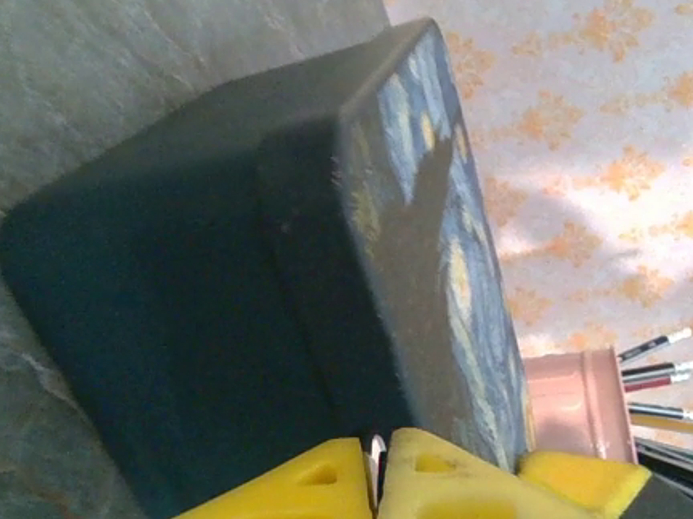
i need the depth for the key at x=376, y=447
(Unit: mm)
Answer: 88 mm, roughly.
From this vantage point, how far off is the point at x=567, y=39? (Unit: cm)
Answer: The point at x=567, y=39 sits about 48.3 cm away.
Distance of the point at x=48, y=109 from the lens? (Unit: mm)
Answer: It's 142 mm away.
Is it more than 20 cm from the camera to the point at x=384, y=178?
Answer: no
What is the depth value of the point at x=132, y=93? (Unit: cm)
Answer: 17.1 cm.
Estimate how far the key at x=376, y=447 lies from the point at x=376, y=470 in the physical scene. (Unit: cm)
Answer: Around 0.7 cm, point to point.
